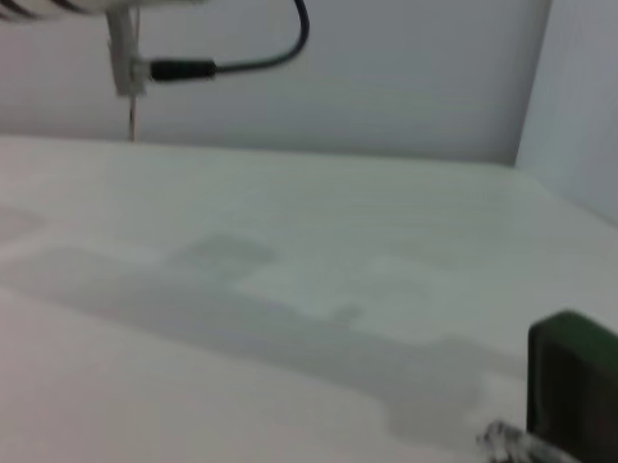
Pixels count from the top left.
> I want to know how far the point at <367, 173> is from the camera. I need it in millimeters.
671
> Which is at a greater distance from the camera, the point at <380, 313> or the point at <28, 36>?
point at <28, 36>
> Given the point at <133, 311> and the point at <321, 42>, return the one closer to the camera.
point at <133, 311>
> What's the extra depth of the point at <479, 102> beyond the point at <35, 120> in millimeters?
106
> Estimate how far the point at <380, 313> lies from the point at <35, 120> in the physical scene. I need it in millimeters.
336
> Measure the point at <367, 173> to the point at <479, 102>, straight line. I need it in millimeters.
134
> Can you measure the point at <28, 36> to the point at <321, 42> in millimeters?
223
